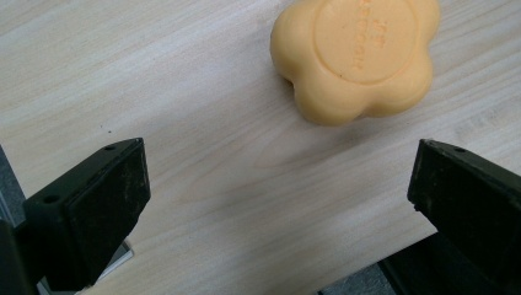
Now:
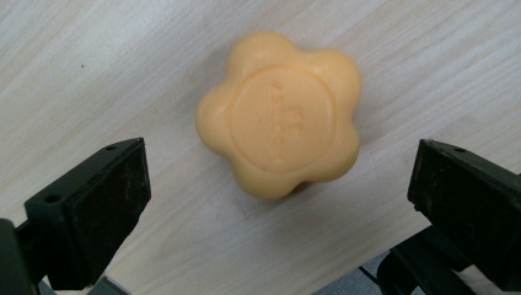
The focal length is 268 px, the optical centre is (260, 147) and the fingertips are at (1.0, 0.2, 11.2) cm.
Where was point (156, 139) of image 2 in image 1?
[209, 71]
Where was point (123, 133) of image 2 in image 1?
[175, 60]
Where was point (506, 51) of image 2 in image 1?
out of view
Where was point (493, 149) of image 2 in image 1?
out of view
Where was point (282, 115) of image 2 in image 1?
[366, 25]
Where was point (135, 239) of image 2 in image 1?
[157, 176]
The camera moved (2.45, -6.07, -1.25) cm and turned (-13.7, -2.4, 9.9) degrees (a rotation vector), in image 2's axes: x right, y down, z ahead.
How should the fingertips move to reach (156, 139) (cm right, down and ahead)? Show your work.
In image 1: (209, 71)
Lens distortion: small
Without the rotation = (209, 71) rotated by (13.7, 2.4, -9.9) degrees = (197, 7)
Shift in y = 7 − 139 = -132 px
Pixels from centre = 7 − 147 = -140 px
Depth = (focal length × move down − pixels from centre × move ahead) / shift = (268 × (-6.07) − (-140) × (-1.25)) / (-132) = (-1626.76 − 175) / (-132) = -1801.76 / (-132) = 13.6 cm
Right of the camera = (x − centre x) × depth / focal length = (156 − 260) × 13.6 / 268 = -5.3 cm
Down from the camera = (y − centre y) × depth / focal length = (139 − 147) × 13.6 / 268 = -0.4 cm
Offset = (right, down, depth) − fingertips = (-5.3, -0.4, 13.6) − (1.0, 0.2, 11.2) = (-6.3, -0.6, 2.4) cm
If I closed now, would that point be between the fingertips? no
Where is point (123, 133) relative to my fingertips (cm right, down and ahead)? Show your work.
In image 1: (175, 60)
Lens distortion: small
Without the rotation = (175, 60) rotated by (13.7, 2.4, -9.9) degrees = (158, 1)
Shift in y = 1 − 133 = -132 px
Pixels from centre = 1 − 147 = -146 px
Depth = (focal length × move down − pixels from centre × move ahead) / shift = (268 × (-6.07) − (-146) × (-1.25)) / (-132) = (-1626.76 − 182.5) / (-132) = -1809.26 / (-132) = 13.7 cm
Right of the camera = (x − centre x) × depth / focal length = (123 − 260) × 13.7 / 268 = -7.0 cm
Down from the camera = (y − centre y) × depth / focal length = (133 − 147) × 13.7 / 268 = -0.7 cm
Offset = (right, down, depth) − fingertips = (-7.0, -0.7, 13.7) − (1.0, 0.2, 11.2) = (-8.0, -0.9, 2.5) cm
If I closed now, would that point be between the fingertips? no
